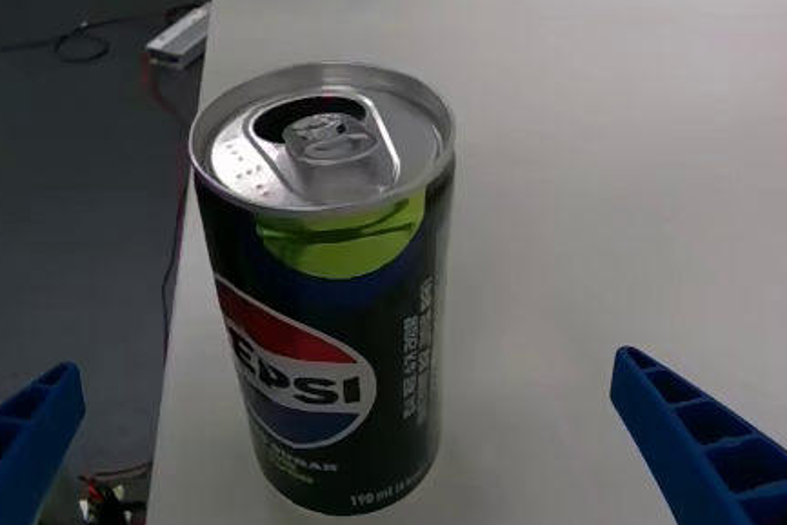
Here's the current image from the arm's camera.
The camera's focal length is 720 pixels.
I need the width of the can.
4.6 centimeters

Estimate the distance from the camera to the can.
13.1 centimeters

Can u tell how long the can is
11.2 centimeters

